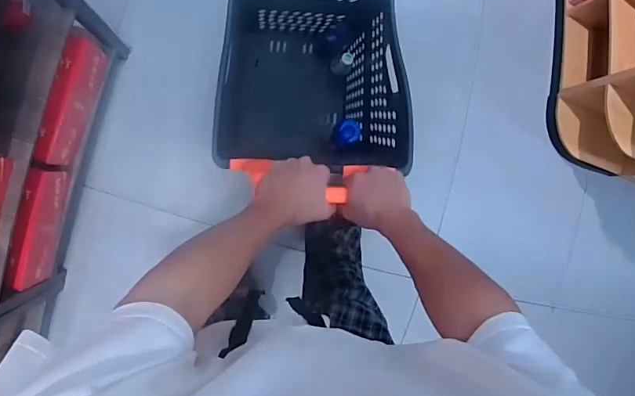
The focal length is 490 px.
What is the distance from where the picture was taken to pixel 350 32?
126.8cm

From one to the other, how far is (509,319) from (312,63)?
1146mm

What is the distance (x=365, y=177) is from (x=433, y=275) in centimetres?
19.1

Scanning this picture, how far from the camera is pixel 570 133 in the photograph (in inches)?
60.41

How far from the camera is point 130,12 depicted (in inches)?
56.35

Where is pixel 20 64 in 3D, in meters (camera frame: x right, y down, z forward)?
(-0.635, -0.281, 0.877)

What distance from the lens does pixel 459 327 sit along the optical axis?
0.46 metres

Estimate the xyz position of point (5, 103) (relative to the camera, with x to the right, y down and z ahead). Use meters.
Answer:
(-0.648, -0.189, 0.853)

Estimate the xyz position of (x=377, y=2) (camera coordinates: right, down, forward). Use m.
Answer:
(0.157, -0.450, 1.078)

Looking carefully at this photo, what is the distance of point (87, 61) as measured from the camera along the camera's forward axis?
44.15 inches

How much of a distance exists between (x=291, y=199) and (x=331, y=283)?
1.198ft

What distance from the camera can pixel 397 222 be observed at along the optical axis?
64.3 cm

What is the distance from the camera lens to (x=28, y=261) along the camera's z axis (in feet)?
3.54

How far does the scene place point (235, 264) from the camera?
0.52 metres

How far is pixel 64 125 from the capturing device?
3.639 feet
